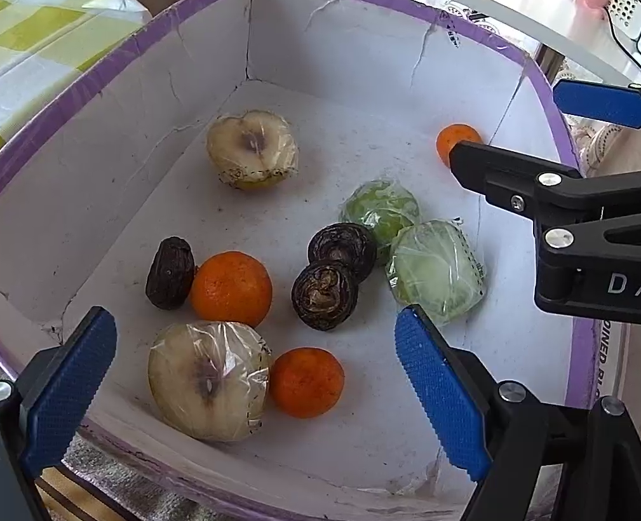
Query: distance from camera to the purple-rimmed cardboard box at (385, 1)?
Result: 25.9 centimeters.
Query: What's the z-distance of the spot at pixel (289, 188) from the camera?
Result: 28.1 centimeters.
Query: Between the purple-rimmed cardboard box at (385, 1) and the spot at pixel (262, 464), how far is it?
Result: 32.7 centimeters.
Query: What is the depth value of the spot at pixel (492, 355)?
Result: 20.2 centimeters.
